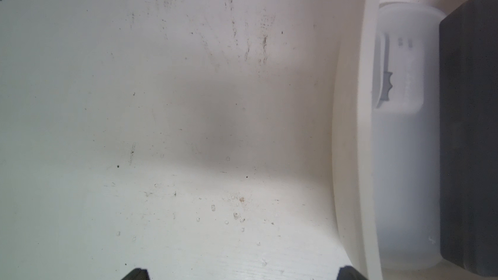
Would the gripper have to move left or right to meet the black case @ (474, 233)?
Right.
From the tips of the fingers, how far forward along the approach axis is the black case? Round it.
Around 5 cm.
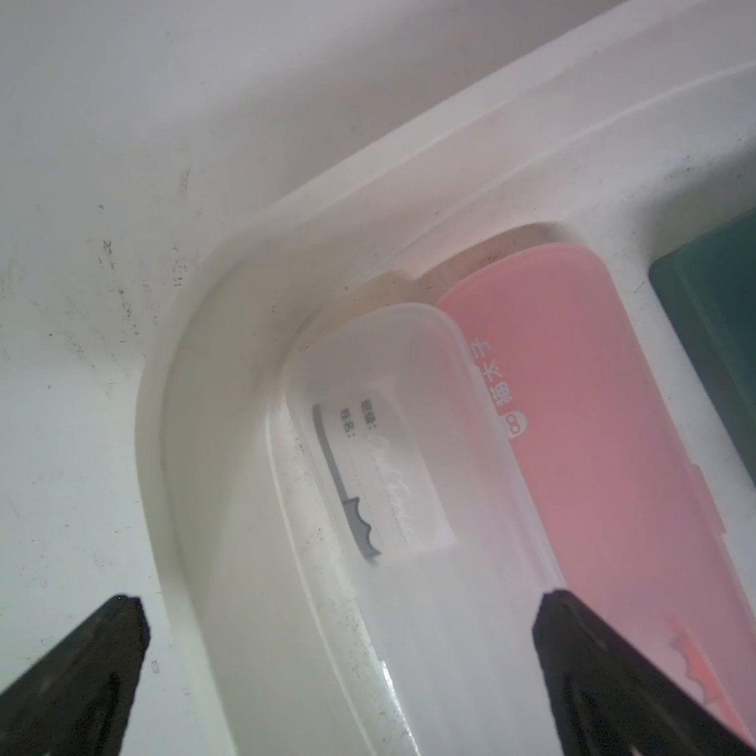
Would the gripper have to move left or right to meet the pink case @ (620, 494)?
Right.
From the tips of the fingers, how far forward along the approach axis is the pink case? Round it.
Around 7 cm.
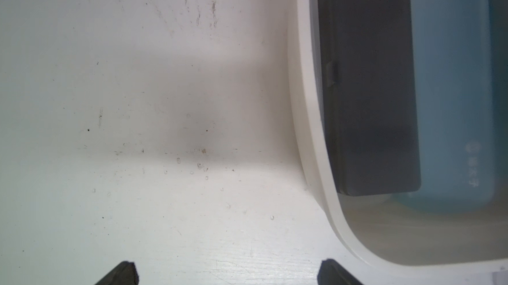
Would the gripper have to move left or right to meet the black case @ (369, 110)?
Right.
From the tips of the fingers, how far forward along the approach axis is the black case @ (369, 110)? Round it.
Around 10 cm.
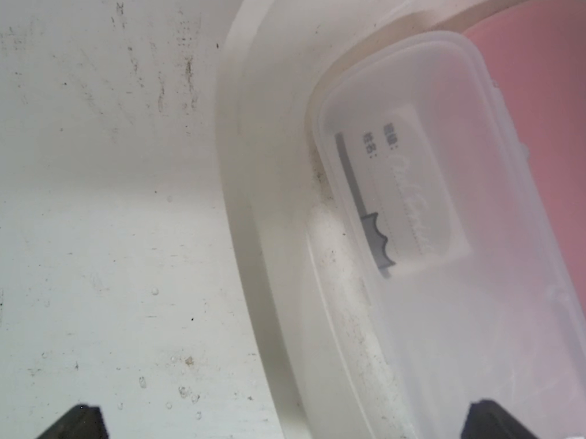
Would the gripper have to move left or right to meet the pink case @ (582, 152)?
Right.
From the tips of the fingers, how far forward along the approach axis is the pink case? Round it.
Around 10 cm.
